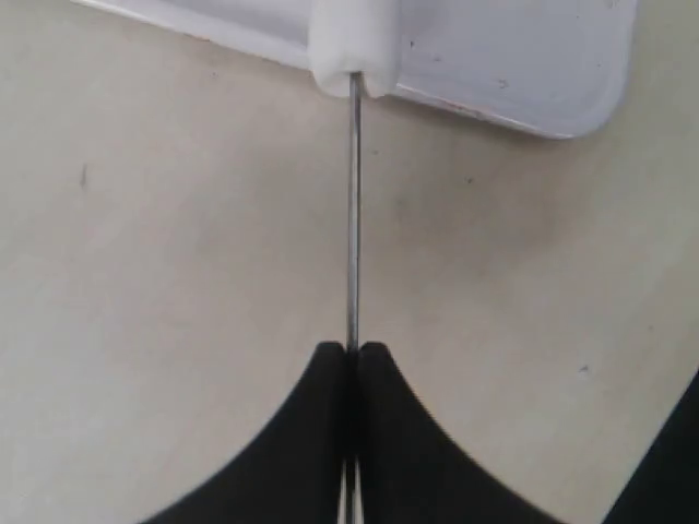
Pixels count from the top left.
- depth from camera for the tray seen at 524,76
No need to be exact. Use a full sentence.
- Relative to the camera, the tray seen at 524,76 sits at a depth of 20 cm.
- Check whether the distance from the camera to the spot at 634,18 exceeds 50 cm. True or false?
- false
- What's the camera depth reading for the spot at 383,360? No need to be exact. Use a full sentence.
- The estimated depth of the spot at 383,360 from the camera is 11 cm.
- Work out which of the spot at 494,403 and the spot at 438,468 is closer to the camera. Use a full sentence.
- Checking the spot at 494,403 against the spot at 438,468, the one with less depth is the spot at 438,468.
